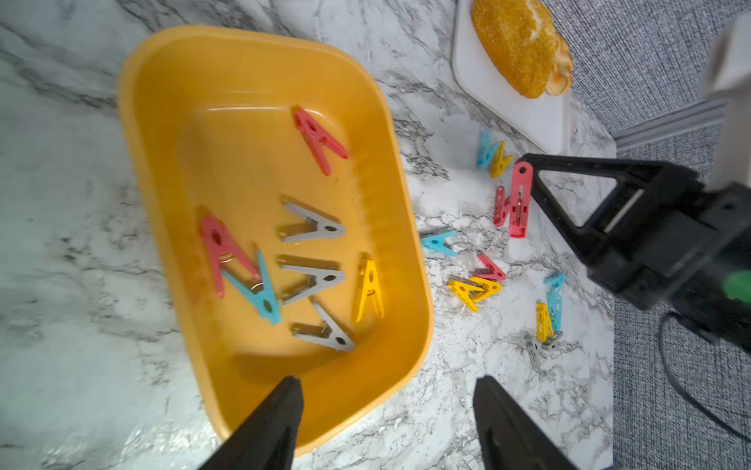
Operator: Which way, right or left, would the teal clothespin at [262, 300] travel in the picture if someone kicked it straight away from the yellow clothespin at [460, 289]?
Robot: left
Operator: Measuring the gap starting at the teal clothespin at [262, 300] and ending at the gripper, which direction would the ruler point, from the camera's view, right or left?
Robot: right
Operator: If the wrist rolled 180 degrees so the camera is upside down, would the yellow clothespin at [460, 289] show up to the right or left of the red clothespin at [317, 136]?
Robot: left
